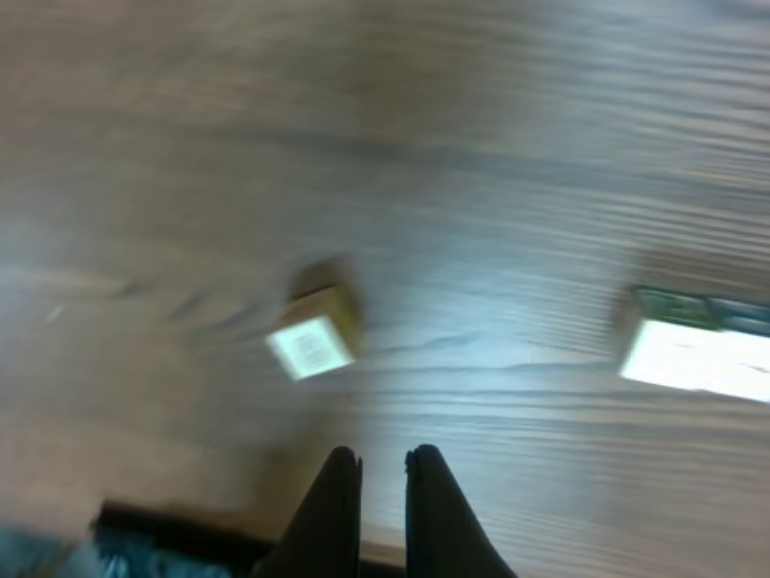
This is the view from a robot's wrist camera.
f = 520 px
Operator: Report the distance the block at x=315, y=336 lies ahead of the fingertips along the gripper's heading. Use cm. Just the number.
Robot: 13.7
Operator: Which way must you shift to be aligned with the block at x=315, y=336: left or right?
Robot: left
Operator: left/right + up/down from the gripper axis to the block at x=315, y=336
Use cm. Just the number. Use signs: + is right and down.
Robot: (-2.8, 5.4)
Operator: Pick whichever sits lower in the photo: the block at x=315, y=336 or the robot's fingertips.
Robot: the robot's fingertips
